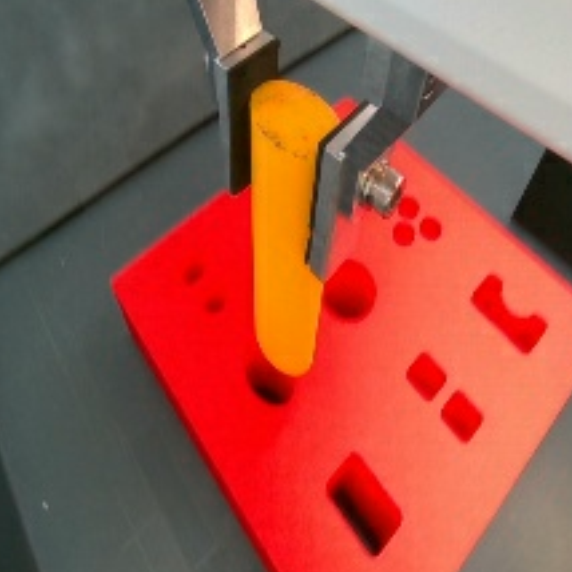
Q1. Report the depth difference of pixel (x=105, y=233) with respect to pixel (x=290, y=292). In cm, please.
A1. The depth of pixel (x=105, y=233) exceeds that of pixel (x=290, y=292) by 19.1 cm.

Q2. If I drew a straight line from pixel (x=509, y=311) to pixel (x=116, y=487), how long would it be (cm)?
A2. The straight-line distance between pixel (x=509, y=311) and pixel (x=116, y=487) is 26.6 cm.

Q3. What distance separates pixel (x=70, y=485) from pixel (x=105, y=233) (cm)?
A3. The distance separating pixel (x=70, y=485) and pixel (x=105, y=233) is roughly 16.3 cm.

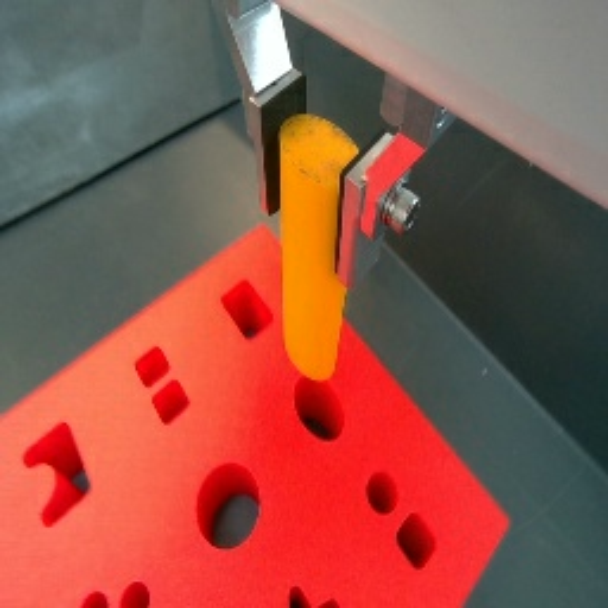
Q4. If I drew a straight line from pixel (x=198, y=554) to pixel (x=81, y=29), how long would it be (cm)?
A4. The straight-line distance between pixel (x=198, y=554) and pixel (x=81, y=29) is 40.2 cm.

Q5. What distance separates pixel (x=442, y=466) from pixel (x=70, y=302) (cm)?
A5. The distance separating pixel (x=442, y=466) and pixel (x=70, y=302) is roughly 31.3 cm.

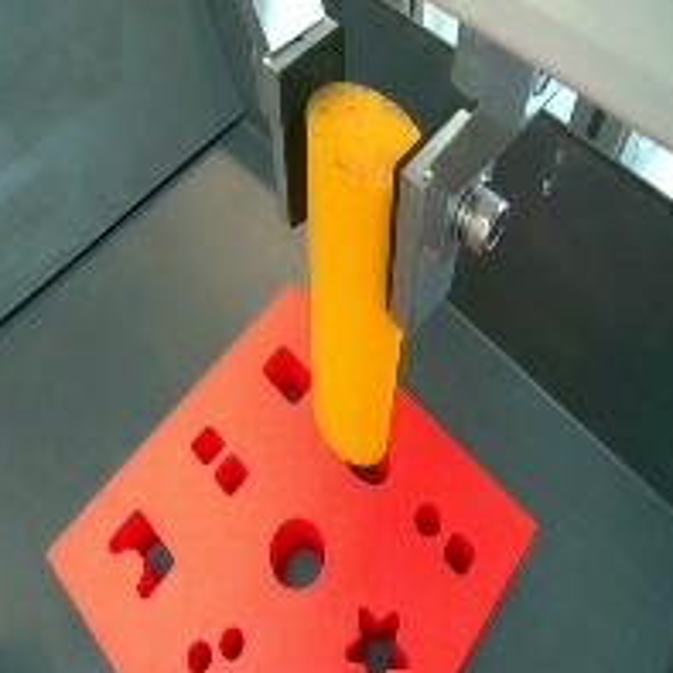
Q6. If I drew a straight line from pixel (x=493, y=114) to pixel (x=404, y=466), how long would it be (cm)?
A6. The straight-line distance between pixel (x=493, y=114) and pixel (x=404, y=466) is 27.4 cm.

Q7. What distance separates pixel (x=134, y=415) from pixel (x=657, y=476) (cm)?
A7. The distance separating pixel (x=134, y=415) and pixel (x=657, y=476) is roughly 41.2 cm.

